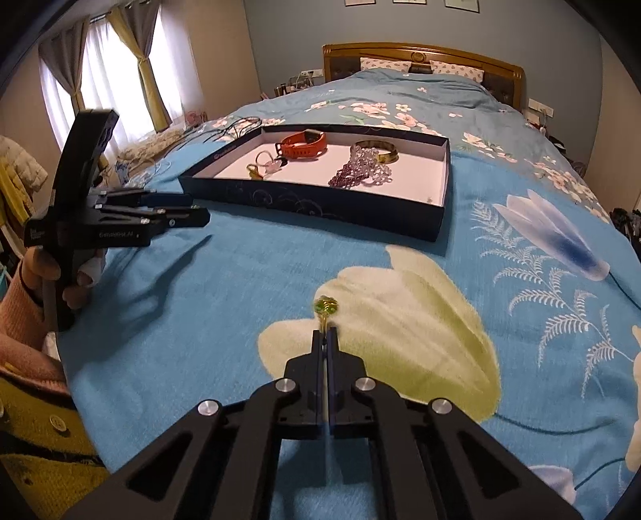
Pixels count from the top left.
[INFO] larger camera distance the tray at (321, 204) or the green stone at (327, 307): the tray
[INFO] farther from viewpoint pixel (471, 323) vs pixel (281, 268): pixel (281, 268)
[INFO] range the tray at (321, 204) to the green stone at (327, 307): 9.1cm
